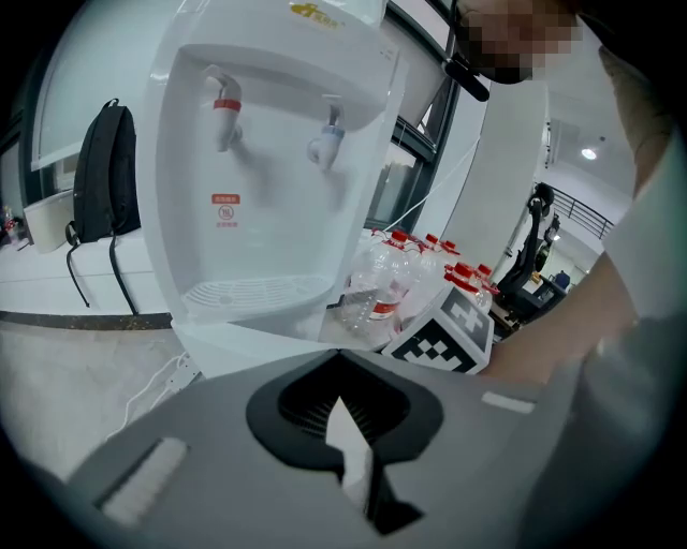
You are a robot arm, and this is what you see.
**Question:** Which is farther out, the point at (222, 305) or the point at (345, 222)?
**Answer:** the point at (345, 222)

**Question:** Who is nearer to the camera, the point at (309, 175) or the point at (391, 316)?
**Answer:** the point at (309, 175)

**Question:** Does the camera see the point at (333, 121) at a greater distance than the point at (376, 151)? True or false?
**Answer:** false

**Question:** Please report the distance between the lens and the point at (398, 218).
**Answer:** 53.7 inches

